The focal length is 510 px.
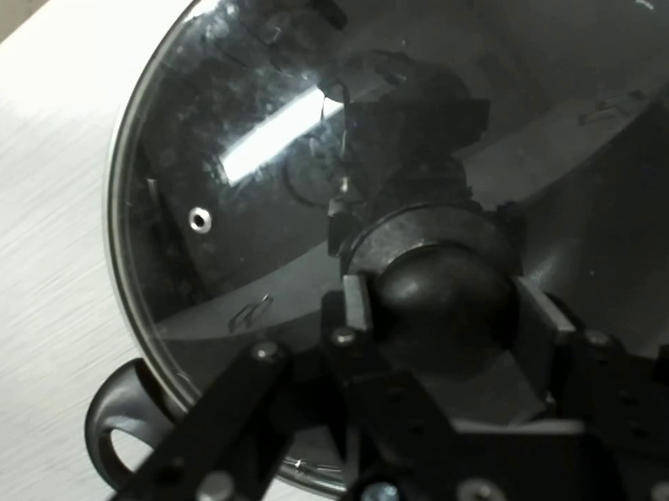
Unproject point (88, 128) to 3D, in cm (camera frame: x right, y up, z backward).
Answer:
(-14.6, 7.3, -30.7)

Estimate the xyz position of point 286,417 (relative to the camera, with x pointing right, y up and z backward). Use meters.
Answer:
(-0.011, -0.038, -0.115)

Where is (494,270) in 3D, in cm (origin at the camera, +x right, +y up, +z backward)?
(5.1, -0.6, -16.2)

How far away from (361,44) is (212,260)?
0.352 ft

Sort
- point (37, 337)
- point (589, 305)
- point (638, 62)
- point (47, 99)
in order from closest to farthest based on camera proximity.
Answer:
1. point (638, 62)
2. point (589, 305)
3. point (47, 99)
4. point (37, 337)

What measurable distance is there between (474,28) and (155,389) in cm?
21.7

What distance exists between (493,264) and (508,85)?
0.258ft

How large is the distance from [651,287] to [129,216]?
222 mm

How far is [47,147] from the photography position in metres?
0.31

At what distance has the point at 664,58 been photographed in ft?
0.62

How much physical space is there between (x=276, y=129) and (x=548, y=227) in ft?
0.39

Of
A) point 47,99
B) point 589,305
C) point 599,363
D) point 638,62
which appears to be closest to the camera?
point 599,363

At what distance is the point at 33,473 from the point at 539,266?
426 millimetres

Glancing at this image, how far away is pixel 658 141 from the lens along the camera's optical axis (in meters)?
0.20

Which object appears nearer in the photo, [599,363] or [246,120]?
[599,363]

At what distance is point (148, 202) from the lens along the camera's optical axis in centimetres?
21.6

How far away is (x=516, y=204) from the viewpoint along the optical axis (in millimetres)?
208

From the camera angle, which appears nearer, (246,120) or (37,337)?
(246,120)

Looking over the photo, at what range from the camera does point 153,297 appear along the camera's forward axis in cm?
22.8

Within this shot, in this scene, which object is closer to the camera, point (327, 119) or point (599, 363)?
point (599, 363)

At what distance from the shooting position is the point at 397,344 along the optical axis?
158 mm

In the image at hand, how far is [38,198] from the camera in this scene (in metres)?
0.33

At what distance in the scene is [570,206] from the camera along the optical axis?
0.685 ft
